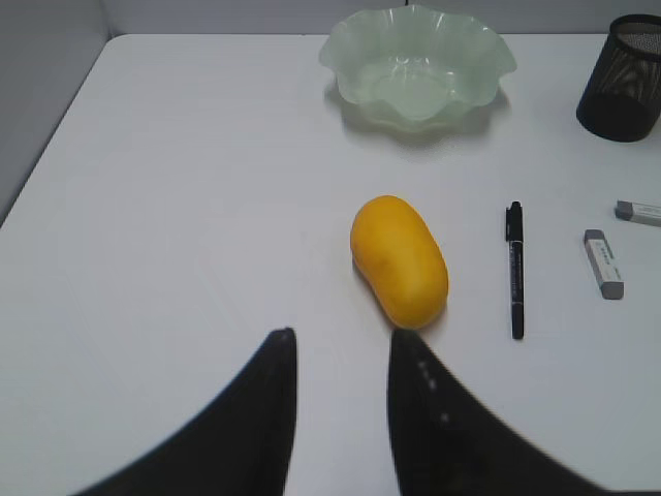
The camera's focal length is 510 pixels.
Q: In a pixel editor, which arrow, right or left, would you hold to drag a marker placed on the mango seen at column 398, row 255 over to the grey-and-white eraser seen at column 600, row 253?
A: right
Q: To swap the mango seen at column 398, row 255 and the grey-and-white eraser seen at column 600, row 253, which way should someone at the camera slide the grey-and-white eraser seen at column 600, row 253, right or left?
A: left
